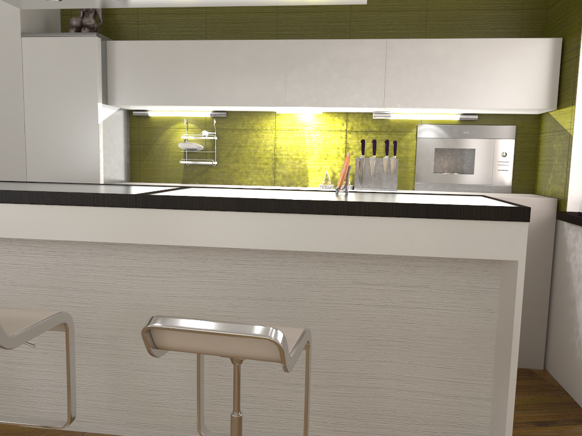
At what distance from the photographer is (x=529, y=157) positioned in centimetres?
349

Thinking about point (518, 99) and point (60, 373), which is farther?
point (518, 99)

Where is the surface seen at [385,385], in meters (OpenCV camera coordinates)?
(0.40, 0.71, 2.14)

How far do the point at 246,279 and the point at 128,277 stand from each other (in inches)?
21.0

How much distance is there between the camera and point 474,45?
10.3ft

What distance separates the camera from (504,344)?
1941mm

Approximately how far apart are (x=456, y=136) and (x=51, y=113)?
278 cm

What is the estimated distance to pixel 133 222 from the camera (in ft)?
6.52

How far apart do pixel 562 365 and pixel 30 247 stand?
294cm

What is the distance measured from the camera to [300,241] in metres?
1.91

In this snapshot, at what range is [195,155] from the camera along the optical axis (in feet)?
12.4

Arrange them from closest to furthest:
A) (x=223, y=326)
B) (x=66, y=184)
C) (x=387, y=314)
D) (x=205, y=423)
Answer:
(x=223, y=326) < (x=387, y=314) < (x=205, y=423) < (x=66, y=184)

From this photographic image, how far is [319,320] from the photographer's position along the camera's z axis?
2.15m

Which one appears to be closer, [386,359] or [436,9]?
[386,359]

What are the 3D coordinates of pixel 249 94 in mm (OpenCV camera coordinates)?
(-274, -822, 3353)

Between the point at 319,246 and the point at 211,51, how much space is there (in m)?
1.99

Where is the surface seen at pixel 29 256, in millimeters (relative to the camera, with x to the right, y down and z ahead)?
(-1186, 176, 2284)

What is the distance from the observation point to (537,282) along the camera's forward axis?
3.13m

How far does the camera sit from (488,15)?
3.43 meters

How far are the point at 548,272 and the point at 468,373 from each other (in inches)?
53.9

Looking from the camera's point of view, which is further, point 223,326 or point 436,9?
point 436,9

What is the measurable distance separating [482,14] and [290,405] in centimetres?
284

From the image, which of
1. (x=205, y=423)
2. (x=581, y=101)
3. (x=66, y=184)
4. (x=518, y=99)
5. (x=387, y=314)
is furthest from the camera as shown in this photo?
(x=518, y=99)
